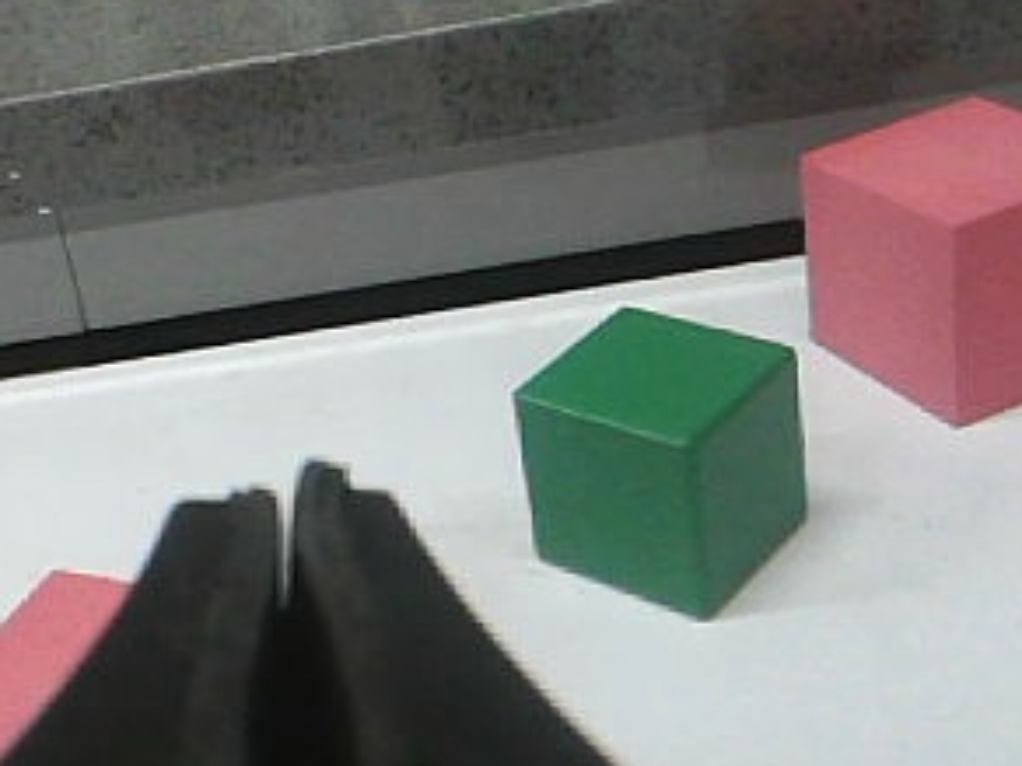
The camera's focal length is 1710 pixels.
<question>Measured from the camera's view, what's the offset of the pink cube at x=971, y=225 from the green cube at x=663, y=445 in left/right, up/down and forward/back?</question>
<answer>Right: 8.7 centimetres, then up: 4.9 centimetres, then forward: 4.5 centimetres.</answer>
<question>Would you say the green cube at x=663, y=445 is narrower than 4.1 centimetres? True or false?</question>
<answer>False.</answer>
